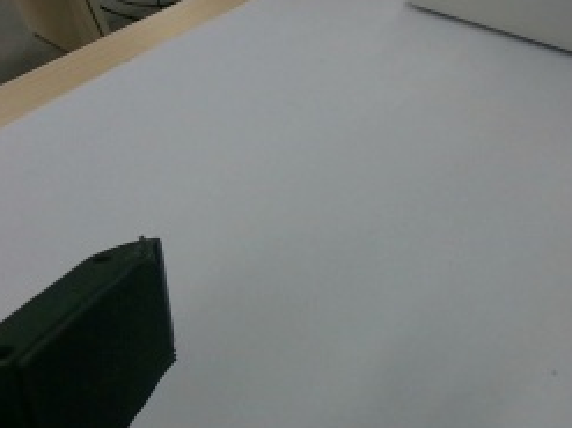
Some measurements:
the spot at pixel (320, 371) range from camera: 0.204 meters.
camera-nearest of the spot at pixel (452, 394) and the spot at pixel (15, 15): The spot at pixel (452, 394).
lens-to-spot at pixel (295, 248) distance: 0.251 meters.
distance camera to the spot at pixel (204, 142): 0.320 meters.
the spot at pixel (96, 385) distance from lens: 0.075 meters.
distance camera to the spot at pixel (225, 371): 0.210 meters.
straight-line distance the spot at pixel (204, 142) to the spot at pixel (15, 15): 2.093 meters.
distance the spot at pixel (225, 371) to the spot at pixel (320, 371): 0.039 meters.
